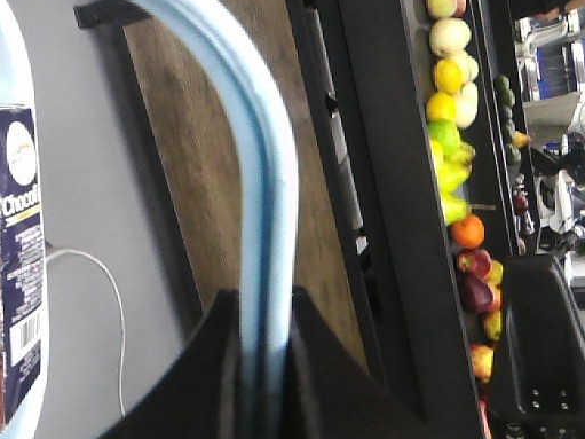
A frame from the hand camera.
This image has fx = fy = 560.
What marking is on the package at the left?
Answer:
It has a dark label with partly visible white lettering that starts with "Choco".
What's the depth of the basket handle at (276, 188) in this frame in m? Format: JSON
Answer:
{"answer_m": 0.09}
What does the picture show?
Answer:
It shows a pale blue curved band in front of a produce display, seen from a gripper's camera.
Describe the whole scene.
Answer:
A pale blue curved band runs down the middle of the view, with dark gripper parts at the bottom. On the right, colorful fruit and vegetables sit on black display stands. On the left there is a grey floor and part of a package with a dark label.
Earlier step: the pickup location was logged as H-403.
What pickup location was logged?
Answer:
The logged pickup location was H-403.
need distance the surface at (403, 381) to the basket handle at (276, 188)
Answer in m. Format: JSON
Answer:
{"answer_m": 1.14}
